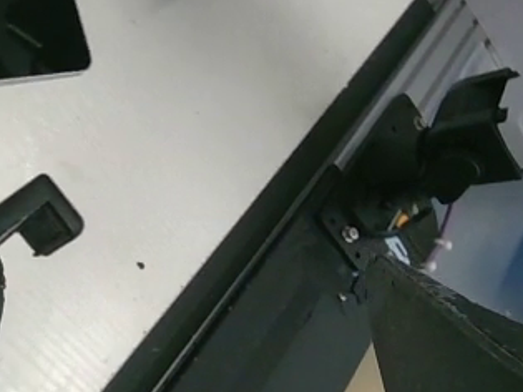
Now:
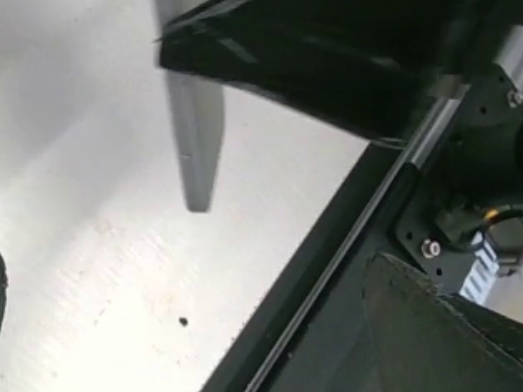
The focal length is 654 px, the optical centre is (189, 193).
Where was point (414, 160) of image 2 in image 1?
[337, 162]
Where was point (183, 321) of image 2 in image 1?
[140, 265]
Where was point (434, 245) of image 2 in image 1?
[353, 230]
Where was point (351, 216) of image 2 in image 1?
[284, 201]
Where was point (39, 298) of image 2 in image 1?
hidden
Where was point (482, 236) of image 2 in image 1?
[394, 230]
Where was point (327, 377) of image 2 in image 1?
[263, 332]
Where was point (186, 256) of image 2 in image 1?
[146, 211]
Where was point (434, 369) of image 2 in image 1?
on the gripper
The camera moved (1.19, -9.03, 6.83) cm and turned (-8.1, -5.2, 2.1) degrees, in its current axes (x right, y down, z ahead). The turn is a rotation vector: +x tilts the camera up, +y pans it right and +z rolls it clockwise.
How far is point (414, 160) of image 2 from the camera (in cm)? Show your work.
Same point in image 1: (337, 162)
Lens distortion: small
Corrected for the turn = (337, 162) rotated by (8.1, 5.2, -2.1) degrees = (401, 59)
Parallax in y = 59 − 160 = -101 px
Pixels from centre = 59 − 193 = -134 px
Depth = (focal length × move down − pixels from centre × move ahead) / parallax = (654 × (-9.03) − (-134) × 6.83) / (-101) = (-5905.62 − (-915.22)) / (-101) = -4990.4 / (-101) = 49.4 cm
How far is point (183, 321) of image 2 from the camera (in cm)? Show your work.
Same point in image 1: (140, 265)
Lens distortion: small
Corrected for the turn = (140, 265) rotated by (8.1, 5.2, -2.1) degrees = (201, 173)
Parallax in y = 173 − 321 = -148 px
Pixels from centre = 173 − 193 = -20 px
Depth = (focal length × move down − pixels from centre × move ahead) / parallax = (654 × (-9.03) − (-20) × 6.83) / (-148) = (-5905.62 − (-136.6)) / (-148) = -5769.02 / (-148) = 39.0 cm
